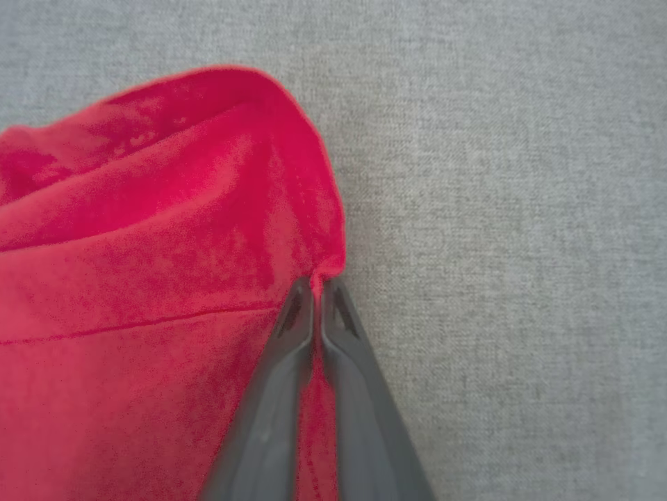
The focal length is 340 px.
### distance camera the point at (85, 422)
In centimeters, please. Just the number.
9.0

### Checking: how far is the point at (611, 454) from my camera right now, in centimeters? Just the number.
9.5

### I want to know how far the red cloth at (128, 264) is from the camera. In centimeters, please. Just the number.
9.7

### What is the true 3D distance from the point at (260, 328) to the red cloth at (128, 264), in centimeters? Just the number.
4.2

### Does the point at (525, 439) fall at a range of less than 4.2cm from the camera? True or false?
False

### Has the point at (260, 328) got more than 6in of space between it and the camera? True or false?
False

